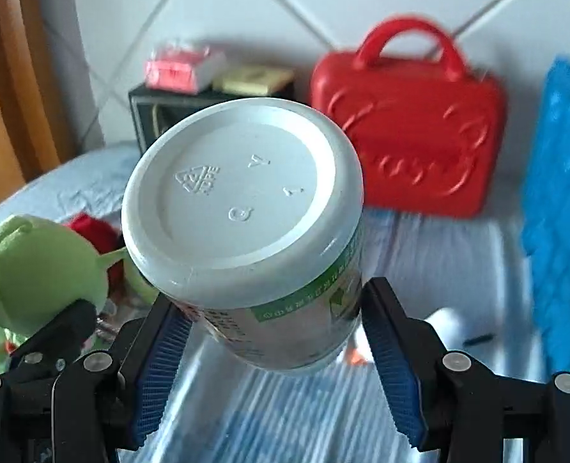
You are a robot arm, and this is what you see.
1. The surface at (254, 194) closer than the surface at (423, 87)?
Yes.
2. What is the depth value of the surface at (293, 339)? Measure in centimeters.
9.7cm.
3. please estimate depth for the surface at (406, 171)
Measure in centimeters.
55.1cm.
